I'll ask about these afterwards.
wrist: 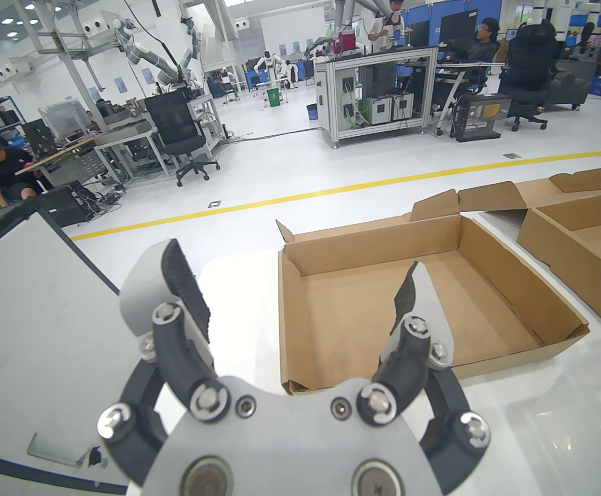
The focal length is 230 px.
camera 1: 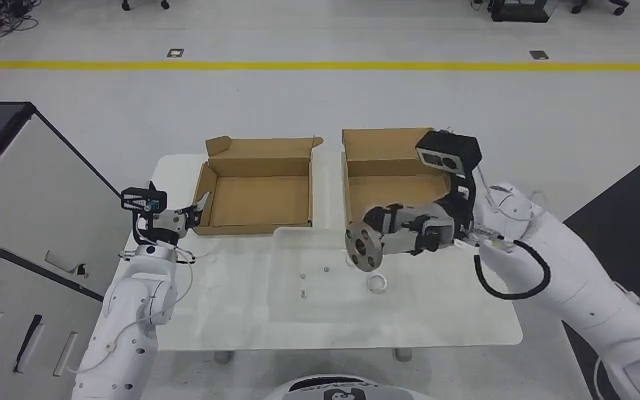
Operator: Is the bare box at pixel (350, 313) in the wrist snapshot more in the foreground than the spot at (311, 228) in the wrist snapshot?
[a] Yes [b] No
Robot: [a] Yes
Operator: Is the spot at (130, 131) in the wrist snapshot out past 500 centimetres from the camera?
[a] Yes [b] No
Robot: [b] No
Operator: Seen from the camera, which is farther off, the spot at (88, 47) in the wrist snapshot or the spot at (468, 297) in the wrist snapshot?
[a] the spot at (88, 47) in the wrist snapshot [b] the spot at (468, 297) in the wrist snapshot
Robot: [a] the spot at (88, 47) in the wrist snapshot
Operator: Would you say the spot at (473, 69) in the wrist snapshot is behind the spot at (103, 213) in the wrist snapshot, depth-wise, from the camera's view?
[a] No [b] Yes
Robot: [a] No
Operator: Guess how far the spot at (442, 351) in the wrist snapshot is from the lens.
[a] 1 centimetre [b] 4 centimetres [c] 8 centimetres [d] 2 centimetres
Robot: [c] 8 centimetres
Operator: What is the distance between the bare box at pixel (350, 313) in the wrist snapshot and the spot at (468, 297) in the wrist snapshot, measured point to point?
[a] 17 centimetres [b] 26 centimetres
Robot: [a] 17 centimetres
